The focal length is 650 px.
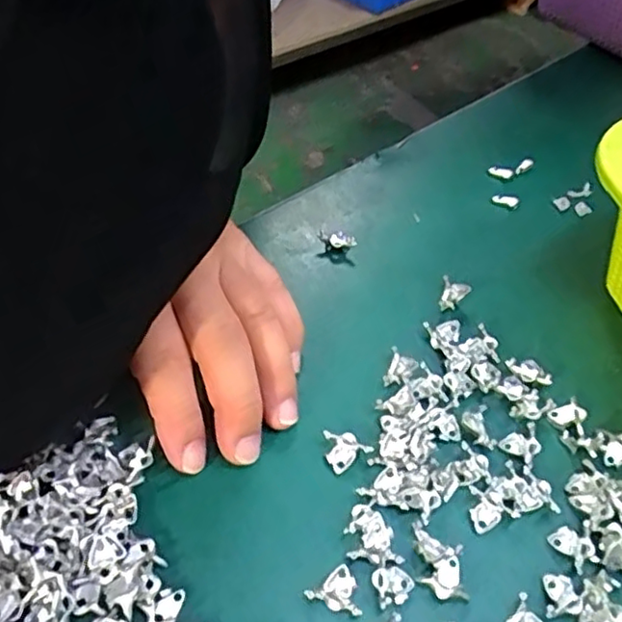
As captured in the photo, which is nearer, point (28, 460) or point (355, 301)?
point (28, 460)

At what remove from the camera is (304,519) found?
228mm

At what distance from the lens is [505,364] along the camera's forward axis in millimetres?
263

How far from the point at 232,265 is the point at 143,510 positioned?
0.097 meters

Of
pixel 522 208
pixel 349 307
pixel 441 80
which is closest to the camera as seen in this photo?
pixel 349 307

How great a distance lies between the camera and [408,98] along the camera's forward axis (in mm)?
1601

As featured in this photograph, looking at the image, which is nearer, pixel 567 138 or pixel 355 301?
pixel 355 301

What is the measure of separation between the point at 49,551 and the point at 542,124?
326 millimetres

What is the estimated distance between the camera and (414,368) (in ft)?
0.848

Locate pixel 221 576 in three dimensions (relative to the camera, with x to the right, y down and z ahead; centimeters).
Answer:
(-2.9, 8.7, 21.4)

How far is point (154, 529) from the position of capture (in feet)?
0.729

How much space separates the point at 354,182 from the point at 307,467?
0.162 metres

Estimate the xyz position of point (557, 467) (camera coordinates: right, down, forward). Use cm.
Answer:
(9.2, 5.8, 24.1)

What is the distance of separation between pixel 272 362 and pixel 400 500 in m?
0.067

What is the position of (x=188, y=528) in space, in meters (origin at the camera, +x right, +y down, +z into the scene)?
(-0.042, 0.075, 0.224)

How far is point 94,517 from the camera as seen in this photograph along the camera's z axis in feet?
0.716

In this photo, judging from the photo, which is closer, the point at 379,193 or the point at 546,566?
the point at 546,566

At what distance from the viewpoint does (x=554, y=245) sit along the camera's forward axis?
1.026 ft

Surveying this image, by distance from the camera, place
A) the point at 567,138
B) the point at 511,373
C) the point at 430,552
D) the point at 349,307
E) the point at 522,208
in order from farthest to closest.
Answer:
the point at 567,138 > the point at 522,208 > the point at 349,307 > the point at 511,373 > the point at 430,552

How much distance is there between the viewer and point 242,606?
0.208m

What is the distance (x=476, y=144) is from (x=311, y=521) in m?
0.228

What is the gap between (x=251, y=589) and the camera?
212 mm

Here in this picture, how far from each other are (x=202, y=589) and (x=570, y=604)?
0.118 m
